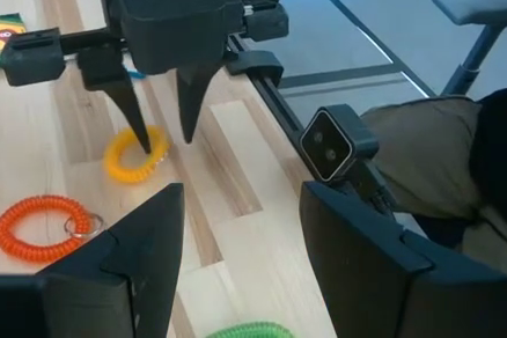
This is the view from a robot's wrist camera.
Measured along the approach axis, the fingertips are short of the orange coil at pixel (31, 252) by 9cm.
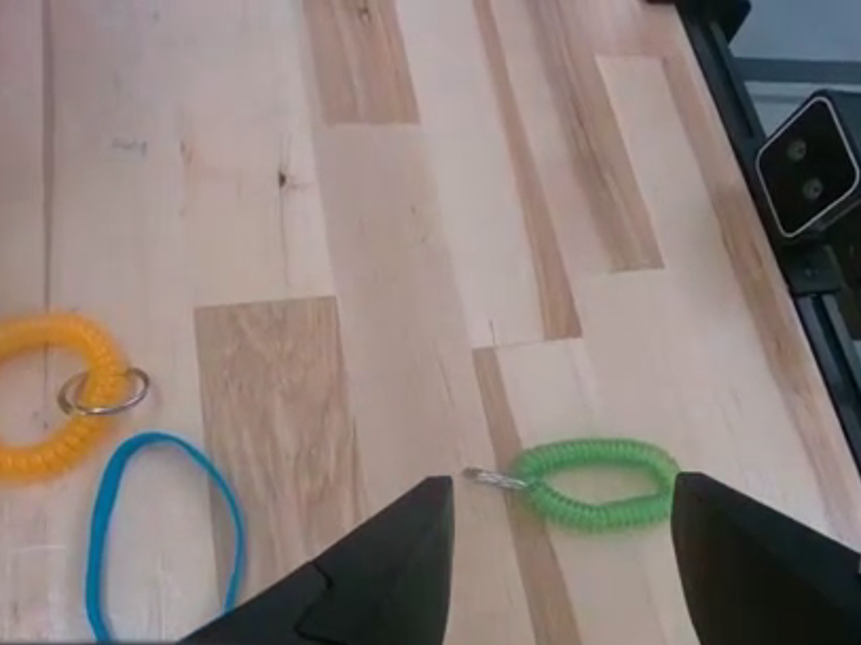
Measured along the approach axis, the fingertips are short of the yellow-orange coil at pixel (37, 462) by 8cm.
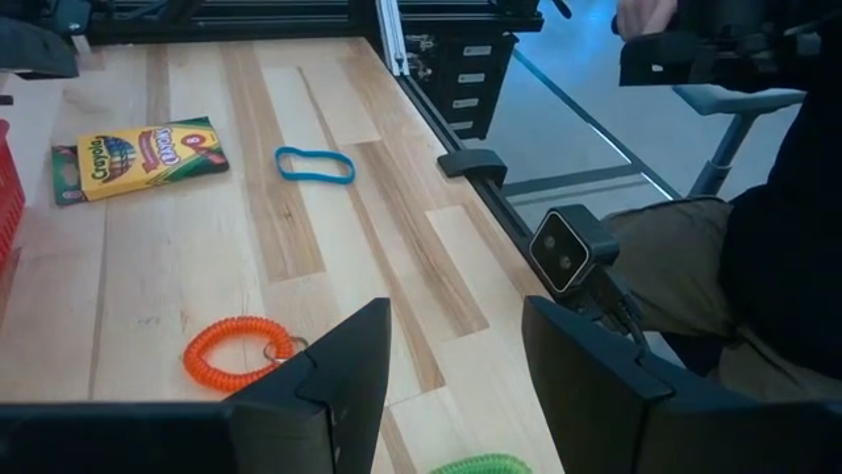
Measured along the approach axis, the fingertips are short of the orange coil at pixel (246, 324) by 12cm.
